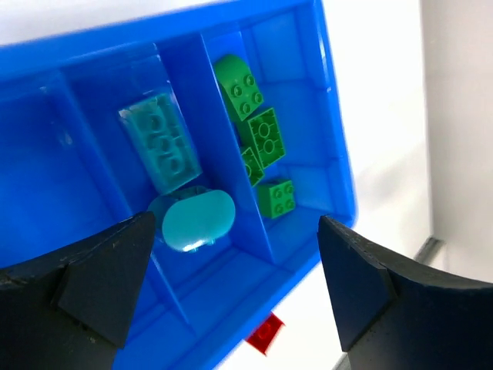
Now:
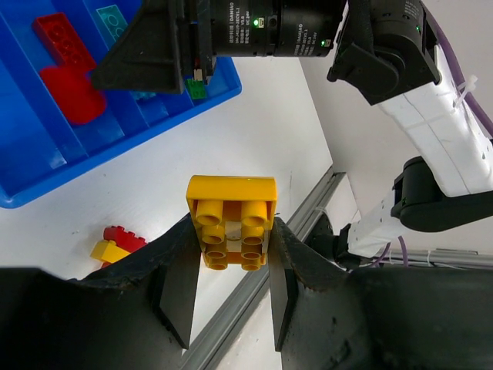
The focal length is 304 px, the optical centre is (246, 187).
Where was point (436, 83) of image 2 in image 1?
out of view
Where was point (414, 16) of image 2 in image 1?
out of view
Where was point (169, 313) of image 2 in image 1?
on the gripper
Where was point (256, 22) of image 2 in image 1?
out of view
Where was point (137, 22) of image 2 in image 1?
moved
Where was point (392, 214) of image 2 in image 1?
out of view
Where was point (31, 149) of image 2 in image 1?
out of view
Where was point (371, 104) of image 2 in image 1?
out of view
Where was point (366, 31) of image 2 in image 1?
out of view
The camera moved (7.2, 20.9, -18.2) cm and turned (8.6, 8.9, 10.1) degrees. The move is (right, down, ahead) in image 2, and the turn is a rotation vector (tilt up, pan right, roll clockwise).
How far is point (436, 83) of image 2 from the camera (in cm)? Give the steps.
Match in image 1: out of view, so can't triangulate
Depth ≈ 25.6 cm
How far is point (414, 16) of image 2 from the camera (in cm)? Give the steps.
Match in image 1: out of view, so can't triangulate
Depth ≈ 23.7 cm
